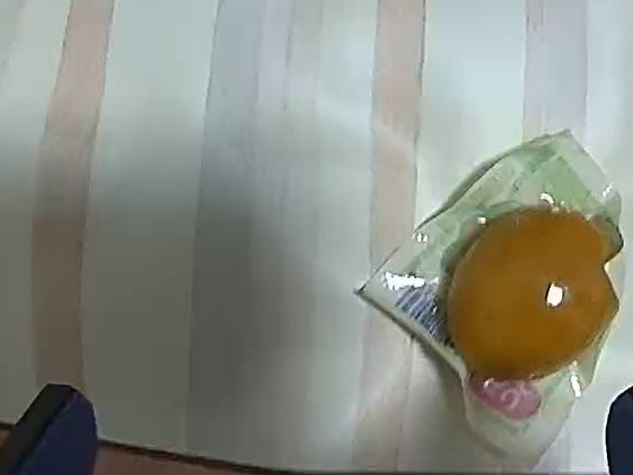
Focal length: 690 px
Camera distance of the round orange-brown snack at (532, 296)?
Depth: 0.150 meters.
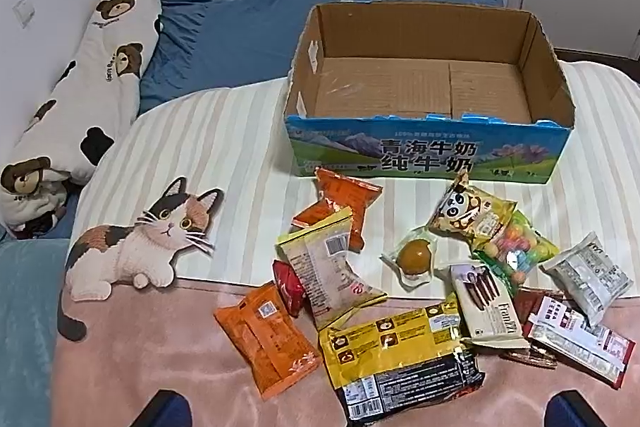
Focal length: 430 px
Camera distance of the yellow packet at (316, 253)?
Depth: 0.436 meters.
